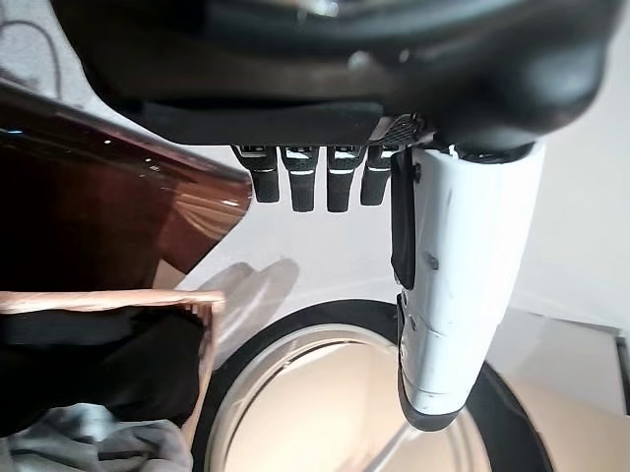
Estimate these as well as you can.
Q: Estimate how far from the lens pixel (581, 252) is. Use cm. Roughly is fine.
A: 109 cm
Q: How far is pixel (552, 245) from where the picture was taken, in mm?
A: 1152 mm
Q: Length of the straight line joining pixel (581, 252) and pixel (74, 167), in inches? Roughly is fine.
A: 55 in
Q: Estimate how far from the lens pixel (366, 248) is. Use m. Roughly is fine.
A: 1.04 m
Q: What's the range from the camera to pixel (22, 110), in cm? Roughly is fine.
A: 21 cm
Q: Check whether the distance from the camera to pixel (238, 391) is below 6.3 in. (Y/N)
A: N
